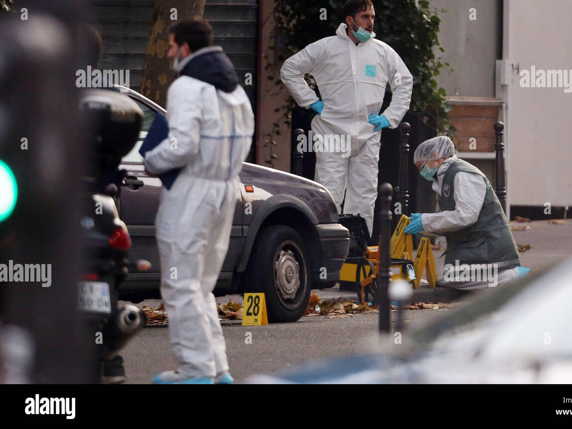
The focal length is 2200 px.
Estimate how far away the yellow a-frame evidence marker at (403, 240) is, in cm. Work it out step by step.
Edge pixels: (403, 214), (403, 259)
Physical size across the line of sight ≈ 36.7 cm
Apparent size = 259 - 214 = 45 px
Distance from the camera = focal length · physical size / apparent size = 2200 · 36.7 / 45 = 1794.2 cm
